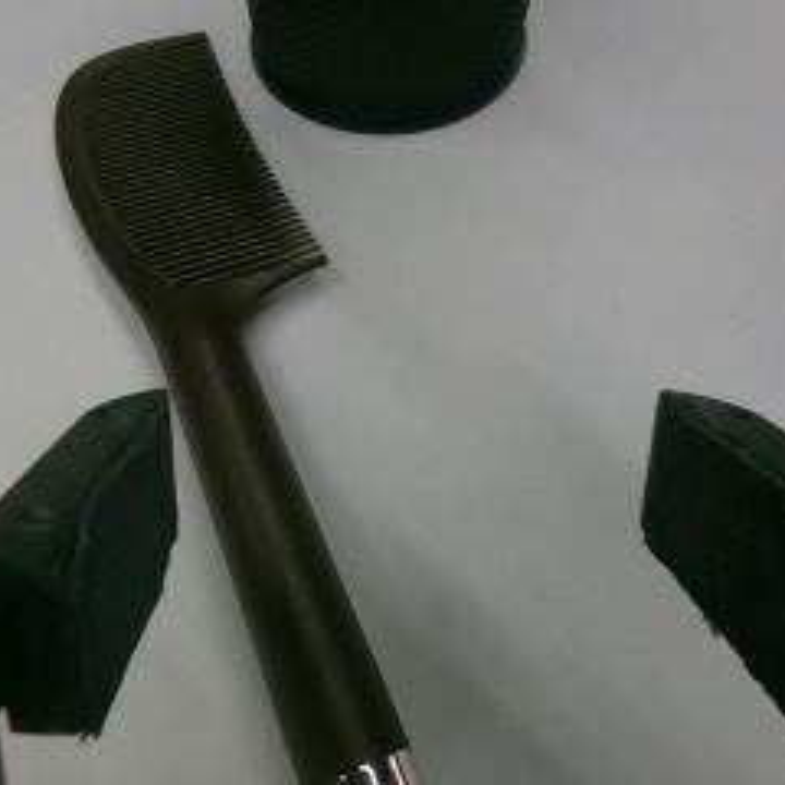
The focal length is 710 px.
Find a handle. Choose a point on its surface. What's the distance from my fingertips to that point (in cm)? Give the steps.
Where the fingertips would meet: at (404, 433), depth: about 11.2 cm
Handle: at (338, 717), depth: about 11.3 cm
Ahead = object depth - fingertip depth = 11.3 - 11.2 = 0.1 cm
Right of the fingertips: about -1.0 cm
Down from the fingertips: about 4.6 cm
Distance = sqrt(ahead^2 + right^2 + down^2) = sqrt(0.1^2 + (-1.0)^2 + 4.6^2) = 4.7 cm
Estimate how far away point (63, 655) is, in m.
0.065
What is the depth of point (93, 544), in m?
0.069
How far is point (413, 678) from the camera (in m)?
0.133
